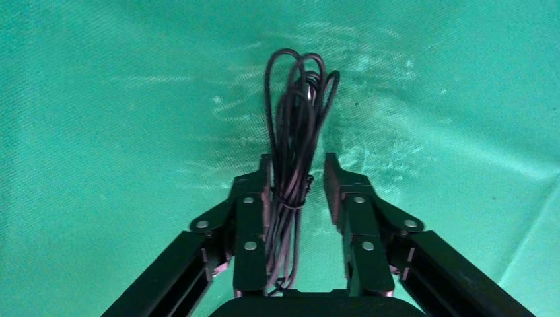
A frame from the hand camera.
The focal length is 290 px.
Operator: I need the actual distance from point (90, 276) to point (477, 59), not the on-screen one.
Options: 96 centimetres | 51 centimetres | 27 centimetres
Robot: 27 centimetres
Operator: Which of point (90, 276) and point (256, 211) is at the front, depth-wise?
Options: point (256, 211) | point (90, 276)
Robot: point (256, 211)
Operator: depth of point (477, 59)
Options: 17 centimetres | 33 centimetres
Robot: 17 centimetres
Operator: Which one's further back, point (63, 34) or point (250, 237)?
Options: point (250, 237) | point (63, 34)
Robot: point (63, 34)
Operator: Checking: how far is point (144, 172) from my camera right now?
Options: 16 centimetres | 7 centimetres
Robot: 16 centimetres
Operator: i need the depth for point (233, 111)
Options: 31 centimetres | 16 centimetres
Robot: 16 centimetres
